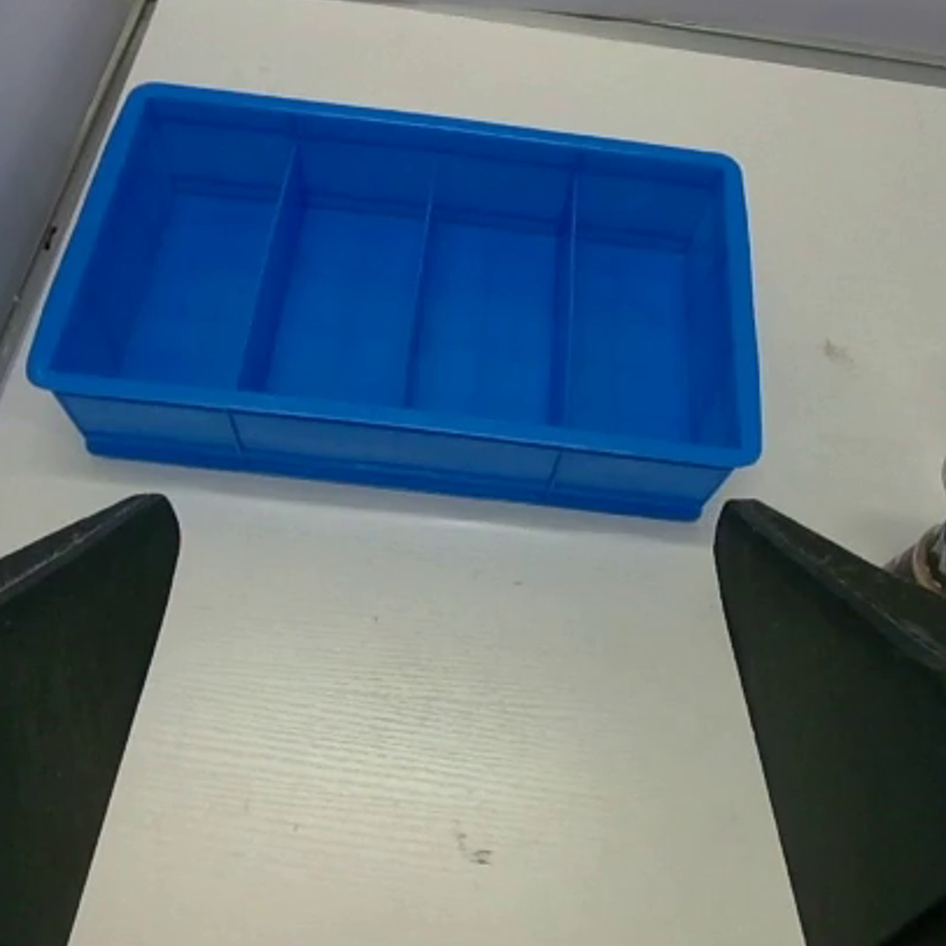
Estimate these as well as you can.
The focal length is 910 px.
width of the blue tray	20.3 centimeters.
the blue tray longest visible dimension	34.5 centimeters.
